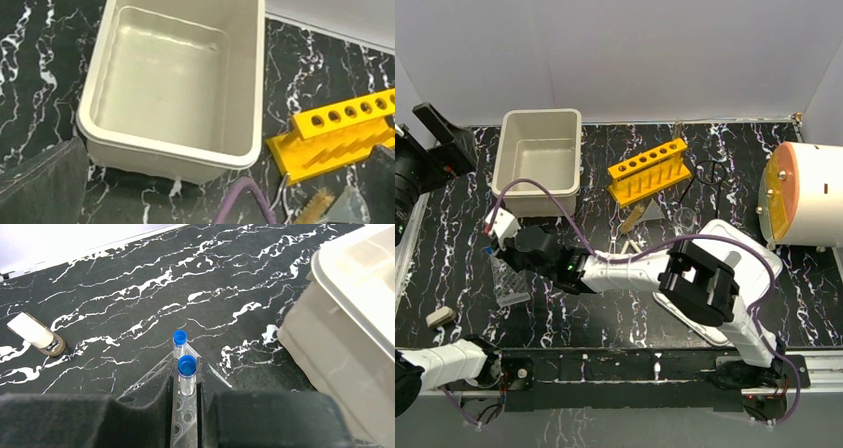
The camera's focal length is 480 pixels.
* **the surface at (x=274, y=205) z distance from camera:** 27.6 inches
* **measured depth of the bin near (x=173, y=76):** 29.6 inches
* **sensor-to-triangle near (x=346, y=206) distance:** 28.9 inches
* **camera-to-tan stick near (x=311, y=212) distance:** 27.4 inches
